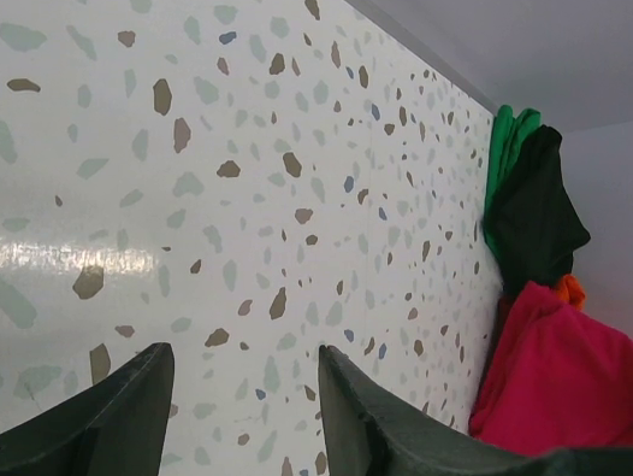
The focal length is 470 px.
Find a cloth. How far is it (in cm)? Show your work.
Location: (536, 229)
Edges: (516, 161), (552, 285)
Size in the image = √((552 - 516)² + (285 - 161)²) = 129 px
Actual size ≈ 17.7 cm
Depth = focal length × actual size / size in the image = 470 × 17.7 / 129 = 64.5 cm
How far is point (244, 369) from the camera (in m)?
0.31
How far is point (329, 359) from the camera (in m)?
0.13
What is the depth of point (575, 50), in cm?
50.2
